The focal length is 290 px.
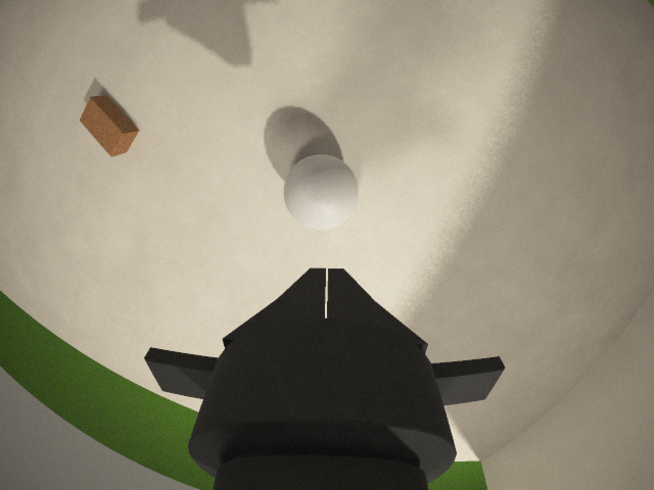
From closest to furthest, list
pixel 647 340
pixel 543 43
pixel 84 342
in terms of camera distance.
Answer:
pixel 543 43, pixel 647 340, pixel 84 342

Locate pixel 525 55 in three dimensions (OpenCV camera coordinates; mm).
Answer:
(174, -166, 179)

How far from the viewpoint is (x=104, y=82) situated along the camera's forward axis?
8.07 inches

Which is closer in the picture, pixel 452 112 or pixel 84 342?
pixel 452 112

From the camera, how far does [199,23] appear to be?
0.186 metres

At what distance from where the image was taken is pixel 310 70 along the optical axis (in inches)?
8.06

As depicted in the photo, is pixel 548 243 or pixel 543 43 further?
pixel 548 243

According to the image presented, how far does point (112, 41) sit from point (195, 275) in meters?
0.267

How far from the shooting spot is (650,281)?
0.870 feet

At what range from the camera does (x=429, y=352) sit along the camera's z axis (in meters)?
0.325

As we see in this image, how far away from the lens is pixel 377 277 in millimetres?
282

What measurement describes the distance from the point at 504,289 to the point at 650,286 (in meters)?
0.339

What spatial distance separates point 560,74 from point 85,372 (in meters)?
2.912

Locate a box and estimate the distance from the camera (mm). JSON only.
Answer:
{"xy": [108, 125], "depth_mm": 201}

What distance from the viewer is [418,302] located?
0.961 feet

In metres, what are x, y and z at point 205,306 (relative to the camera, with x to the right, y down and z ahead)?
(-0.139, 0.071, 0.313)

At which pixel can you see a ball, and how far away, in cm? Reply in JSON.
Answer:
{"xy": [321, 192], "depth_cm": 19.1}

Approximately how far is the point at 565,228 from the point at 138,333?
1.822 ft

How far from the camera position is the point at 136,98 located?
214mm
